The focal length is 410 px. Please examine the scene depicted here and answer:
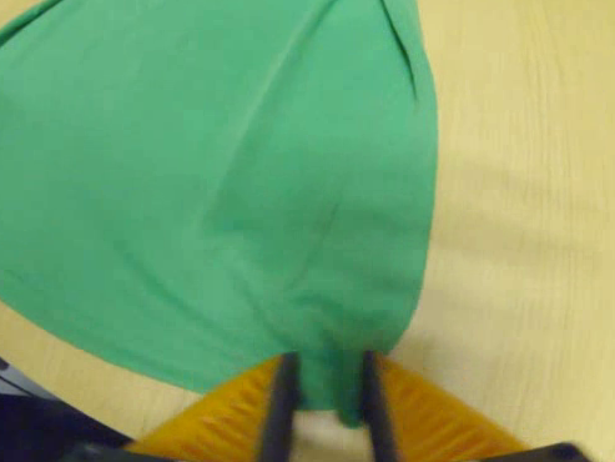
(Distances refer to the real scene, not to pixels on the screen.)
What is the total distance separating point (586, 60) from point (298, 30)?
0.654 ft

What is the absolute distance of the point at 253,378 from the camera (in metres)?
0.127

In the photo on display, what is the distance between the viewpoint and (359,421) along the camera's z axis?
13.3 cm

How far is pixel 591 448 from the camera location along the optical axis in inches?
4.51

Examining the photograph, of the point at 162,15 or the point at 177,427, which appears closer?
the point at 177,427

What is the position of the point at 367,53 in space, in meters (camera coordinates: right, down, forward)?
(0.034, -0.115, 0.206)

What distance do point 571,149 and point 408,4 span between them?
0.506 feet

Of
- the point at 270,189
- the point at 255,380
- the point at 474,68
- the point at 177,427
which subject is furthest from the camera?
the point at 474,68

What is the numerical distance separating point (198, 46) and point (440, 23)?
0.517ft

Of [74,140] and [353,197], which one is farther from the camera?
[74,140]

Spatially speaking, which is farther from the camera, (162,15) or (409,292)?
(162,15)

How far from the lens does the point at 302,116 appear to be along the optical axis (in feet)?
0.617

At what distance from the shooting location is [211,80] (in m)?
0.203

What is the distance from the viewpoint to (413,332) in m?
0.146

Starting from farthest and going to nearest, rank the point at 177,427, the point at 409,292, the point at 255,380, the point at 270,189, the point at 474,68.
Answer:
the point at 474,68, the point at 270,189, the point at 409,292, the point at 255,380, the point at 177,427

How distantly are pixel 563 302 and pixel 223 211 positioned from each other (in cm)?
15.4

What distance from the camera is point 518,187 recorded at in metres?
0.166

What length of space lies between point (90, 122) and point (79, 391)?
160mm

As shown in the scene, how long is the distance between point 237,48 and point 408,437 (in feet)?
0.763

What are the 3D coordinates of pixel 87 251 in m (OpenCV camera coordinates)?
(-0.101, 0.013, 0.165)

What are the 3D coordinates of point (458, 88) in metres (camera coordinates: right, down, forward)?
(0.082, -0.087, 0.192)

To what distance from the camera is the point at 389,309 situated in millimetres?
149

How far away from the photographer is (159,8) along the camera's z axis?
0.239 m
